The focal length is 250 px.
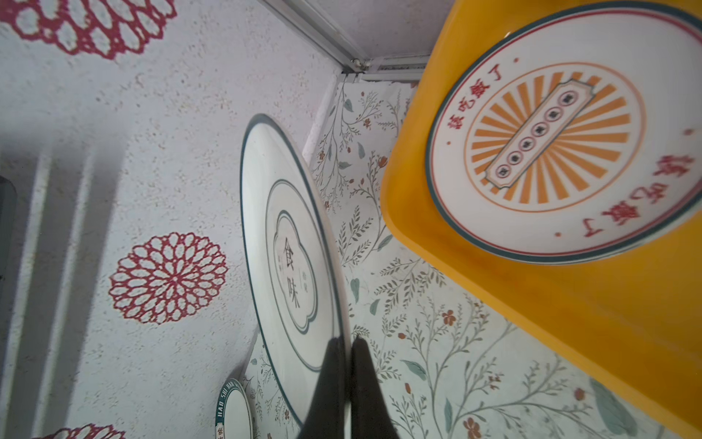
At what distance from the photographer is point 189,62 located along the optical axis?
350 millimetres

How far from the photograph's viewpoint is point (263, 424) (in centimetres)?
46.2

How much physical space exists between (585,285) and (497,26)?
0.748 feet

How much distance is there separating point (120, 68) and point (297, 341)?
0.387 meters

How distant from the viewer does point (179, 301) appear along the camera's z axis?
454mm

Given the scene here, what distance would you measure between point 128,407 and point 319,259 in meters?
0.603

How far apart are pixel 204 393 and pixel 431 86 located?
715 millimetres

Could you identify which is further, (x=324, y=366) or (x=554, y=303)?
(x=554, y=303)

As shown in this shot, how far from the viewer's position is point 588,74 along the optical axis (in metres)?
0.173

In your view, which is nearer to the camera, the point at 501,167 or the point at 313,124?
the point at 501,167

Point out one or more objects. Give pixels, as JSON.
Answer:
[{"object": "yellow bin", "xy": [532, 304]}]

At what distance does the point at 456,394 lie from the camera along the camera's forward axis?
24.2 cm

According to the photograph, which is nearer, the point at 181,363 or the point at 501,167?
the point at 501,167

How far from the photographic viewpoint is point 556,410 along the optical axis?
0.626 ft

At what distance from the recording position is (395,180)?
0.252 metres

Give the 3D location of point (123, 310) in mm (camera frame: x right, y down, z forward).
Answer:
(-370, 148, 401)

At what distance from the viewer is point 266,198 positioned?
0.163 m

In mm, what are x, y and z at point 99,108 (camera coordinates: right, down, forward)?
(-317, -124, 310)
